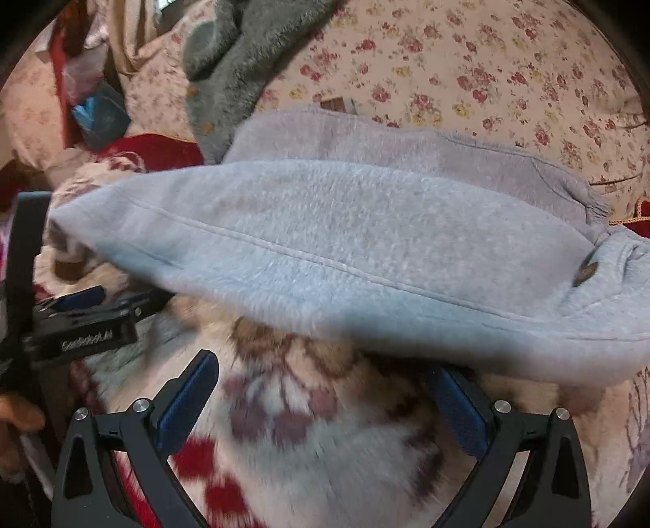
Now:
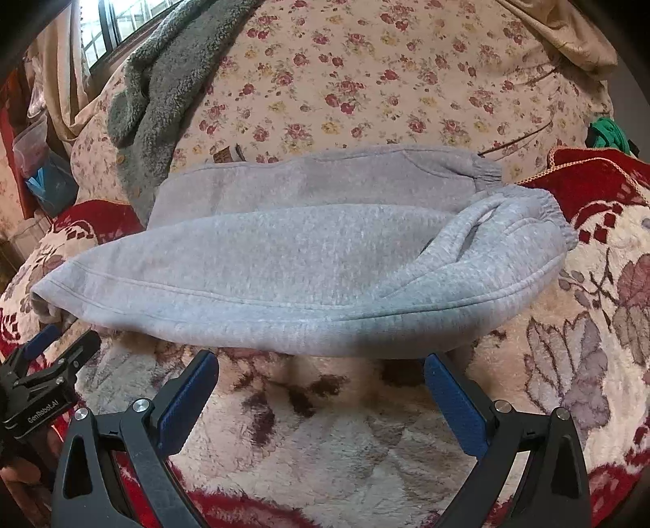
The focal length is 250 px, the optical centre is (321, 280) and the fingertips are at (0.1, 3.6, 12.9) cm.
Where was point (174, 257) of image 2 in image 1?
[278, 202]
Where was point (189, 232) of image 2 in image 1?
[307, 174]
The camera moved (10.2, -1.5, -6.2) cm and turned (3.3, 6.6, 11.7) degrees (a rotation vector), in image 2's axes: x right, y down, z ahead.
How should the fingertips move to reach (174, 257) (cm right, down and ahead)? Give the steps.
In image 1: (278, 202)
Lens distortion: too large to triangulate
Depth by eye ≈ 25.1 cm
Right of the camera ≈ -16.9 cm
Down from the camera ≈ -2.6 cm
Offset = (right, down, depth) − fingertips = (-16.9, -2.6, 25.1) − (0.1, 3.6, 12.9) = (-17.0, -6.2, 12.2) cm
Is that point where the fingertips would close? no
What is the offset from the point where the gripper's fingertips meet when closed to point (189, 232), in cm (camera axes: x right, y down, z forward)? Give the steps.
In image 1: (307, 174)
Lens distortion: too large to triangulate
Depth by eye ≈ 25.3 cm
Right of the camera ≈ -15.1 cm
Down from the camera ≈ -5.4 cm
Offset = (right, down, depth) − fingertips = (-15.1, -5.4, 25.3) − (0.1, 3.6, 12.9) = (-15.2, -9.0, 12.4) cm
Is that point where the fingertips would close? no
